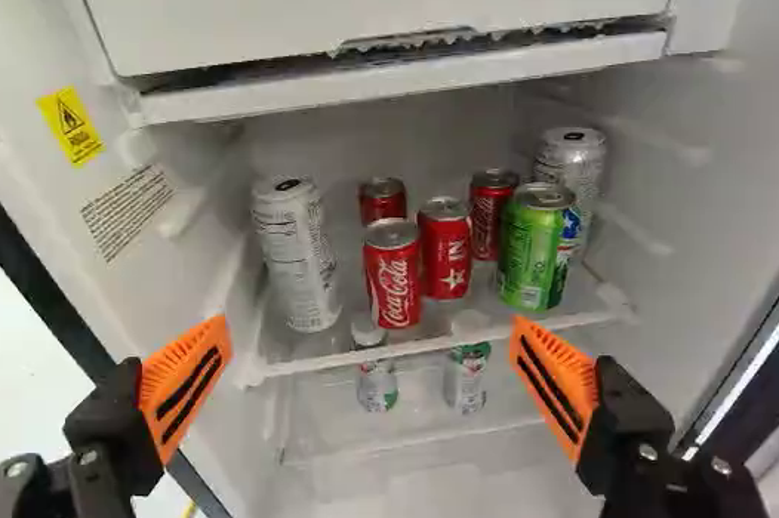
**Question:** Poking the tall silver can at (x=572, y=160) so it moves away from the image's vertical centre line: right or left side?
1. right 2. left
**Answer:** 2. left

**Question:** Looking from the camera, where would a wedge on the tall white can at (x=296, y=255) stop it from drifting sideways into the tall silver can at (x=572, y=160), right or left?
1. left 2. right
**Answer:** 2. right

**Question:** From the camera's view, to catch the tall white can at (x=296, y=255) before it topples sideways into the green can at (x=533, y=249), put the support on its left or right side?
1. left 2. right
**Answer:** 2. right

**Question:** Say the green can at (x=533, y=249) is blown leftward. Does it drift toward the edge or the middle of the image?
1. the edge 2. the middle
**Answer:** 2. the middle

